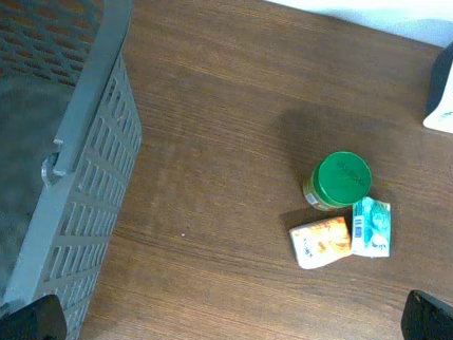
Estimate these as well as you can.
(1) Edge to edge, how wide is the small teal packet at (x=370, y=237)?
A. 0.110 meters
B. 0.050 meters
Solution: B. 0.050 meters
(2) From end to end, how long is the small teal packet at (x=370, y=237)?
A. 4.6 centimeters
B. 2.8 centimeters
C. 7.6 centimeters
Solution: C. 7.6 centimeters
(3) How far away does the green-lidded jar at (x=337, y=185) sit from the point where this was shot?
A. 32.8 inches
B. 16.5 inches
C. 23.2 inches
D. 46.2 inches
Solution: B. 16.5 inches
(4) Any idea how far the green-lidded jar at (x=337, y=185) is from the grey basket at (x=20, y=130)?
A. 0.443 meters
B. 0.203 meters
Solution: A. 0.443 meters
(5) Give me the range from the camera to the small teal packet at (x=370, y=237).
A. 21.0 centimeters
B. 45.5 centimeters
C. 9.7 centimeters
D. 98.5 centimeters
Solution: B. 45.5 centimeters
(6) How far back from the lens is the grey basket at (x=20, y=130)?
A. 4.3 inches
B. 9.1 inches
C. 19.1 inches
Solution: C. 19.1 inches
